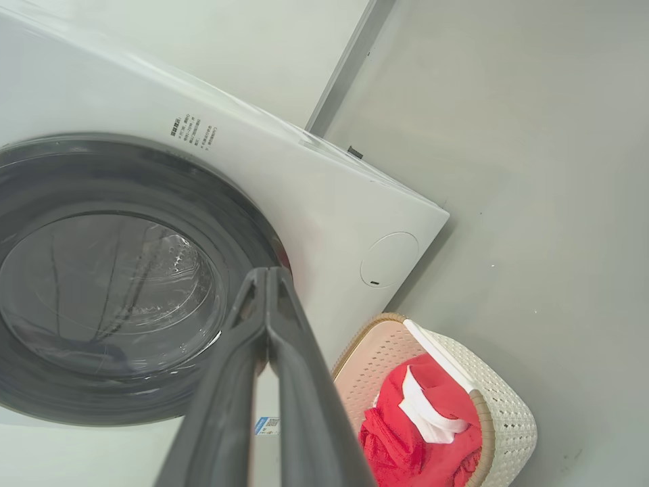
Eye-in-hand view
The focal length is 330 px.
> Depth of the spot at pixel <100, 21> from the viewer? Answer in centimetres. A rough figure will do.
roughly 72 cm
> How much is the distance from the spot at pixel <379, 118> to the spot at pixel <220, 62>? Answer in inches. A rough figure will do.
roughly 17 in
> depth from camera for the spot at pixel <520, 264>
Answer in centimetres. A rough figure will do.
roughly 49 cm
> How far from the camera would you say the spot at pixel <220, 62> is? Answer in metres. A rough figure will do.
roughly 0.85 m
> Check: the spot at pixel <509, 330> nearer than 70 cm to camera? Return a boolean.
true
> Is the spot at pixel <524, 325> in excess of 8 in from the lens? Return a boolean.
true
